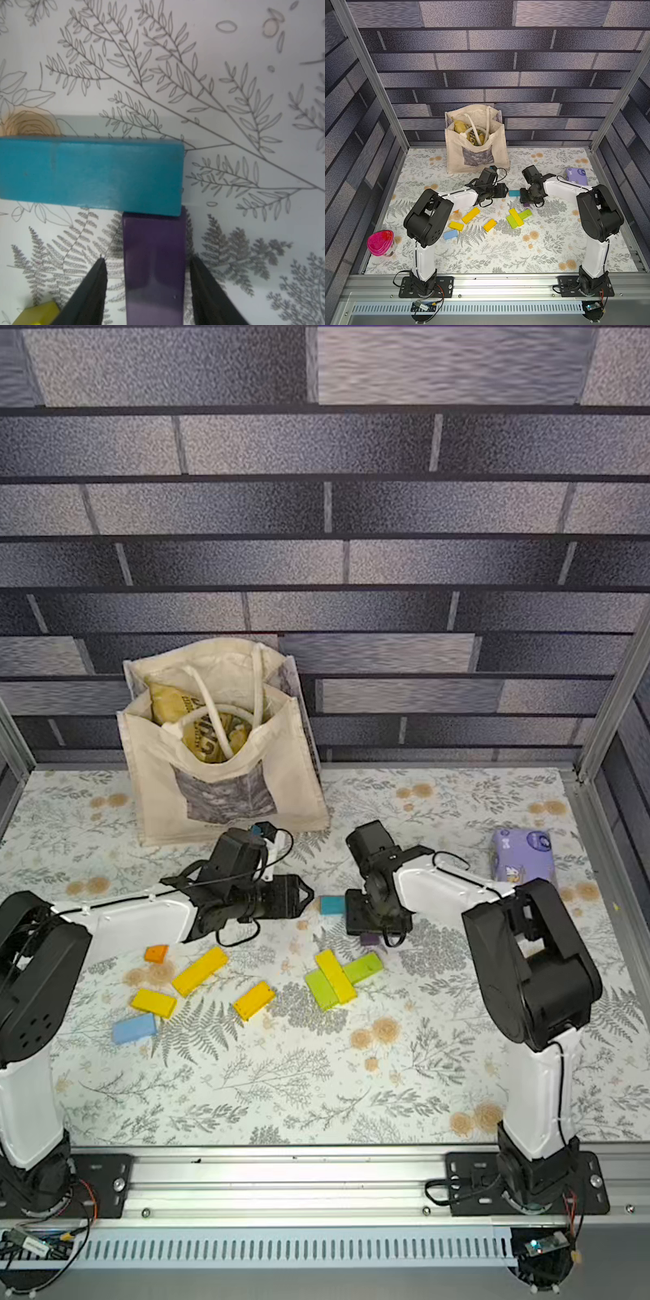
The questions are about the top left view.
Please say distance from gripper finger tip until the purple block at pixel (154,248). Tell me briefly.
2.2 cm from the fingertips.

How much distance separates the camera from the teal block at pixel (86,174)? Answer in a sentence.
The depth is 8.0 cm.

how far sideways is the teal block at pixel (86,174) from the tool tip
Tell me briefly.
Around 2.7 cm to the left.

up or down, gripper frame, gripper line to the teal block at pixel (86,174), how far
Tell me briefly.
4.8 cm up.

